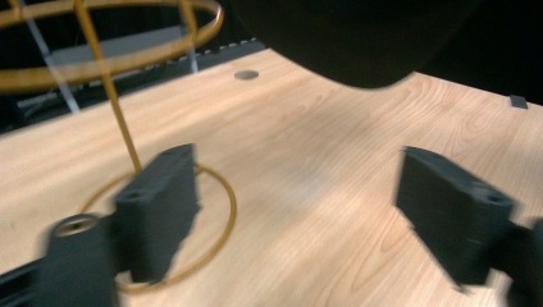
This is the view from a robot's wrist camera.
As the crow flies, the surface at x=373, y=214 to the surface at x=215, y=134 is 232 mm.
The camera depth at the surface at x=215, y=134 is 394 mm.
Seen from the camera, the surface at x=128, y=230 lies at a depth of 65 mm.
Between the surface at x=373, y=214 and the surface at x=141, y=179, the object deeper in the scene is the surface at x=373, y=214.
The distance between the lens and the surface at x=103, y=174 is 330 mm.
The real-world distance between the surface at x=128, y=230 and the surface at x=512, y=133 is approximately 495 mm.
From the viewpoint of this photo, the surface at x=205, y=191 is 306 mm away.
In the real scene, the surface at x=141, y=179 and the surface at x=103, y=174 are separated by 307 mm, point to point.
